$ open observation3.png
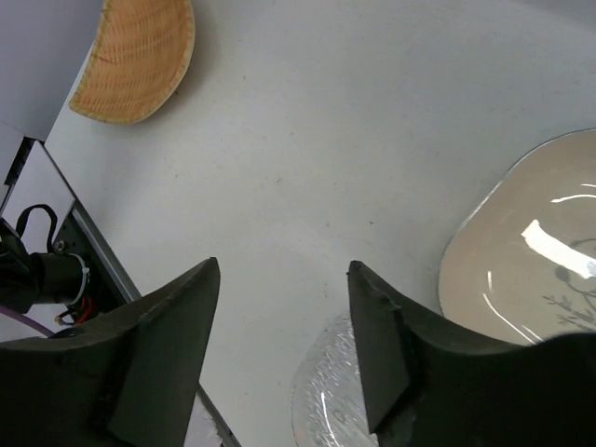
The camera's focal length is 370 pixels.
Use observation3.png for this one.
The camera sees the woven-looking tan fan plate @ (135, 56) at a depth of 47.8 centimetres.
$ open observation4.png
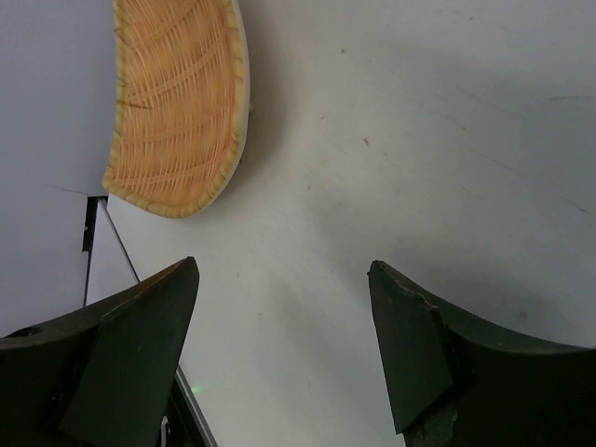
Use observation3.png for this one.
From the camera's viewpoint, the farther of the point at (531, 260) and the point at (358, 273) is the point at (531, 260).
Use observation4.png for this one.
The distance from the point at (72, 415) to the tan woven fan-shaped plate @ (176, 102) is 27.0 centimetres.
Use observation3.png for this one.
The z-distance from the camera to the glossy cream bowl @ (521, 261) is 22.2 centimetres.
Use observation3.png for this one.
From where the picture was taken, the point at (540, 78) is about 23.4 centimetres away.
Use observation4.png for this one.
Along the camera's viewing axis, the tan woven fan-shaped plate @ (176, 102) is 29.3 centimetres out.
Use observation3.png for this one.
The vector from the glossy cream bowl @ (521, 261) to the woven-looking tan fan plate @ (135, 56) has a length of 50.2 centimetres.
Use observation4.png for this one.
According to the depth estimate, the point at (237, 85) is 16.8 centimetres from the camera.
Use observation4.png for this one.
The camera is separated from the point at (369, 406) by 17.2 centimetres.
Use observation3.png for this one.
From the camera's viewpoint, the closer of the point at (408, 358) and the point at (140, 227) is the point at (408, 358).
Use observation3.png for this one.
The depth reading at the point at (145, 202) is 43.7 centimetres.
